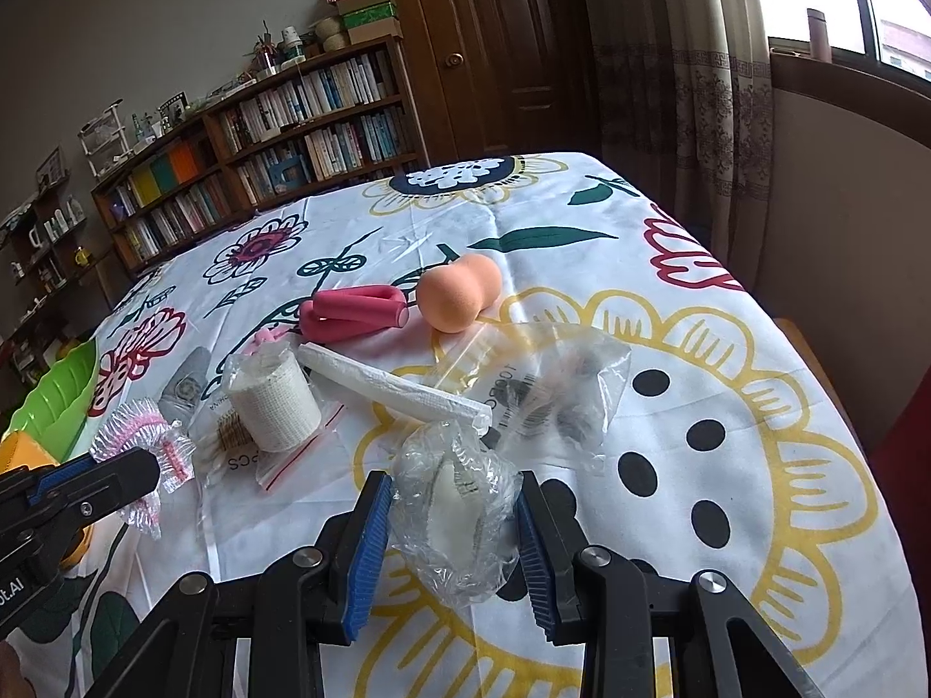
Fingers open to 2.1 inches. Is the orange sponge narrow enough for them? Write 1 for yes and 0 for no.

1

which way does the bagged white bandage roll at column 275, row 402 need to move to get to the orange sponge? left or right?

Right

From the long white roll at column 388, row 386 to the bagged white bandage roll at column 275, row 402: what is the 3D move in camera-relative left/right, up/down and forward/back? In inches, please.

Left by 1.9 inches, down by 0.3 inches, back by 0.9 inches

